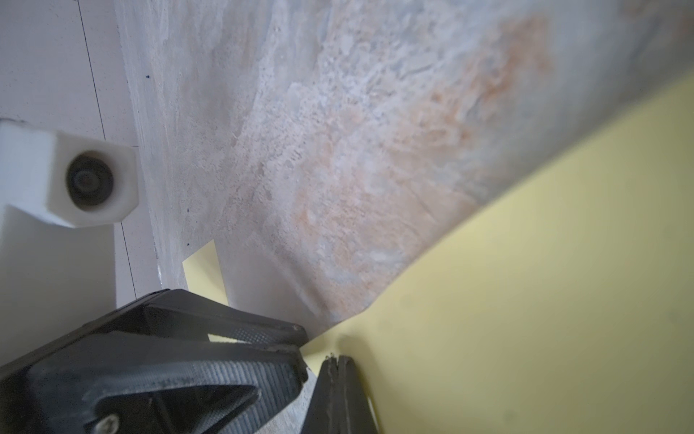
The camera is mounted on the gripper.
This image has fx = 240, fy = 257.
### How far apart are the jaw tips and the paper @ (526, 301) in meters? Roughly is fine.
0.07 m away.

